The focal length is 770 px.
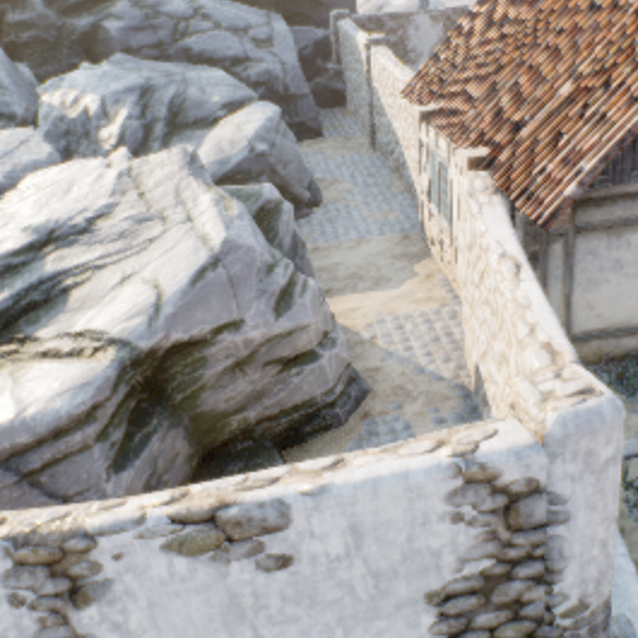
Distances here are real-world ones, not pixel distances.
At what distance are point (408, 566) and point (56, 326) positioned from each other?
5.56m

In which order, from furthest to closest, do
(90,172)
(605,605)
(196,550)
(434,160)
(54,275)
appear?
(434,160), (90,172), (54,275), (605,605), (196,550)

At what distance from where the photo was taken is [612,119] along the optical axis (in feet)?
30.0

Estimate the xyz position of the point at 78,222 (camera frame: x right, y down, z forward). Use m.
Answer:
(-3.29, -1.38, 10.64)

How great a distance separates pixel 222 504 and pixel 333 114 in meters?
22.3

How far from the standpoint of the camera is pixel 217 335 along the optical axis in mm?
9458

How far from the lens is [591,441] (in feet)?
19.0

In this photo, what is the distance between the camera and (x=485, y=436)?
19.5 ft

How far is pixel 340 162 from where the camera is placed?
848 inches

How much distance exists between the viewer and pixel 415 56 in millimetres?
27226

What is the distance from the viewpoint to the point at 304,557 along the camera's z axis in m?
5.99

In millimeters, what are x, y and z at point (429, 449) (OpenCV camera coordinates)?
(845, 945, 5927)

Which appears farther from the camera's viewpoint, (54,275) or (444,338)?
(444,338)

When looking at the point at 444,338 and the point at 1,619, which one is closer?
the point at 1,619

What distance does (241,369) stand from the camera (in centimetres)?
986

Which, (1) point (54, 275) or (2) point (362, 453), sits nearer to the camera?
(2) point (362, 453)

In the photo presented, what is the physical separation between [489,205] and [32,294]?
605 centimetres

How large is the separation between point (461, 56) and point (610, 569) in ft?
34.6

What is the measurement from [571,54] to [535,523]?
758 centimetres

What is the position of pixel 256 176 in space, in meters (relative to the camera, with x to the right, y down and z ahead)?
(-1.37, -3.22, 16.89)

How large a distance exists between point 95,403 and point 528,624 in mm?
4690

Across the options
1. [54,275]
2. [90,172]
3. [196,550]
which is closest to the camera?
[196,550]

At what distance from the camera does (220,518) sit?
573cm
